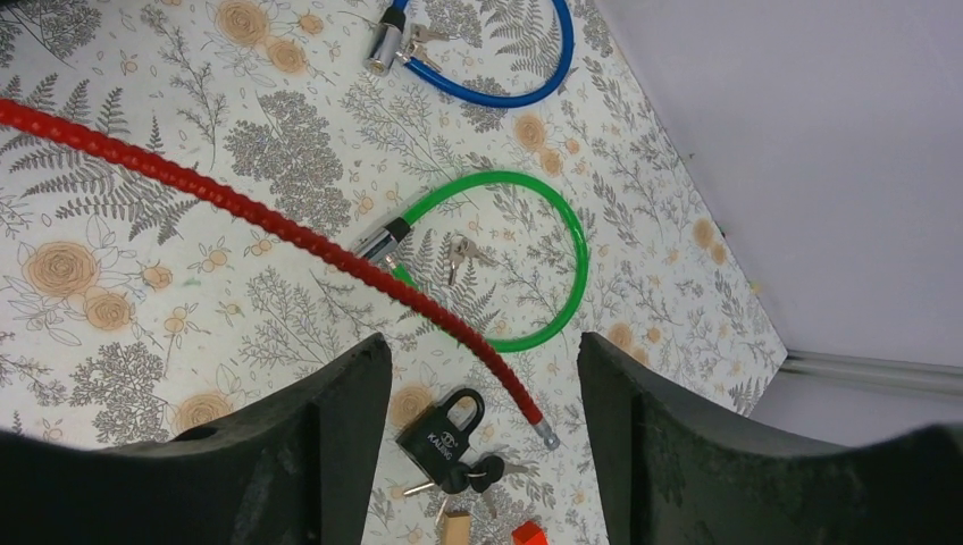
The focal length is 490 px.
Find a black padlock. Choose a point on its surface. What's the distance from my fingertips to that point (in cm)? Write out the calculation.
Where the fingertips would meet: at (483, 338), depth ≈ 14.9 cm
Black padlock: at (441, 429), depth ≈ 45.1 cm
Ahead = object depth − fingertip depth = 45.1 − 14.9 = 30.2 cm
Right of the fingertips ≈ -4.1 cm
Down from the fingertips ≈ 12.1 cm
Straight-line distance = √(ahead² + right² + down²) = √(30.2² + (-4.1)² + 12.1²) = 32.8 cm
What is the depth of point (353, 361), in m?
0.112
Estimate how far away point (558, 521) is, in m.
0.537
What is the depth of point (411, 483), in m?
0.462
